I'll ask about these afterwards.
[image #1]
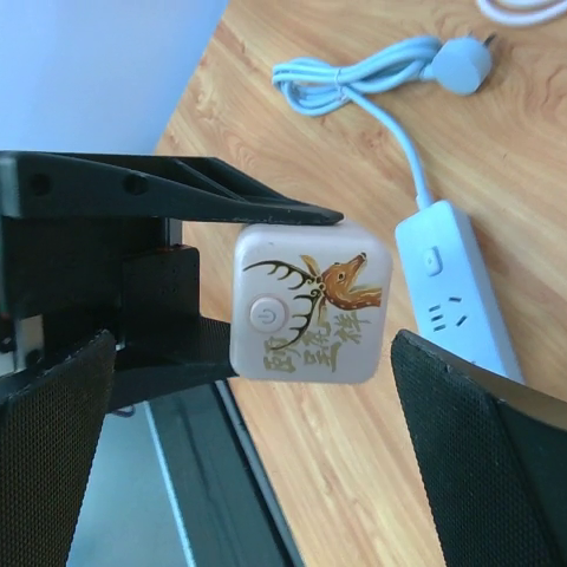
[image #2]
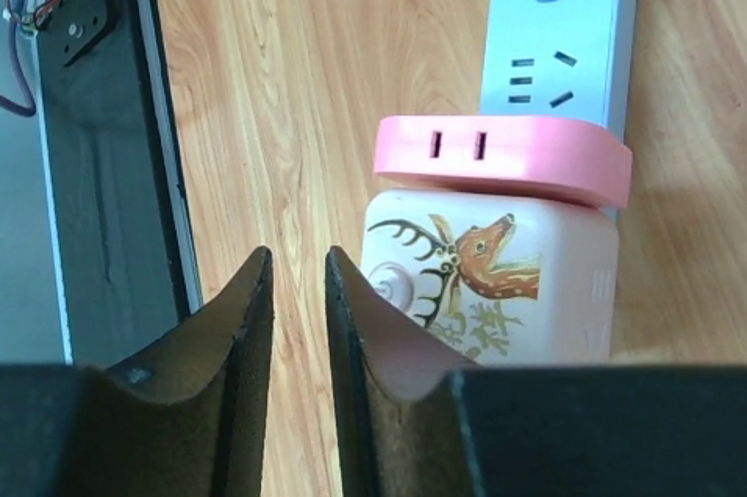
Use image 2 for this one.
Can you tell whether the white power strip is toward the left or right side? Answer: right
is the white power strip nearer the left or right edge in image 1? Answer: right
